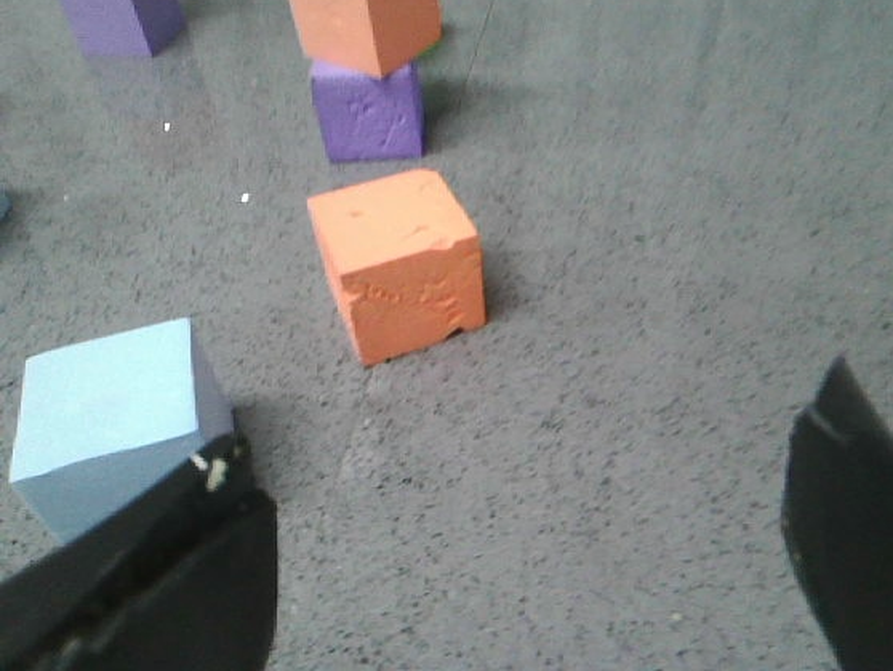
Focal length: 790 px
the orange block at (396, 237) depth along approach from the gripper tips:
226 millimeters.
the orange block at (396, 237) lateral side relative to the gripper:
Left.
